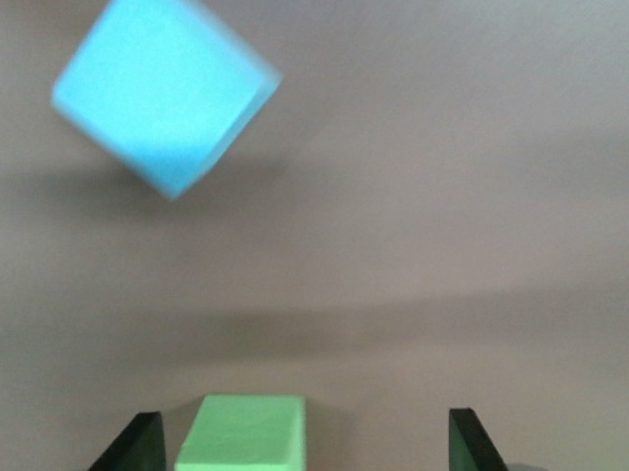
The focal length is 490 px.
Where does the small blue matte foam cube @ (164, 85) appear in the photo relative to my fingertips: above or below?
above
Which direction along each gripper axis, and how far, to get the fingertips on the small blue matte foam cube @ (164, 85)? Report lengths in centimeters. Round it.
left 6 cm, up 12 cm, forward 3 cm
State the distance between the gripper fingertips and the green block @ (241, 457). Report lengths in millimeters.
85 mm
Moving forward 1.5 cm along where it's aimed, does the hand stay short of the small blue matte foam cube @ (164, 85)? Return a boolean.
true
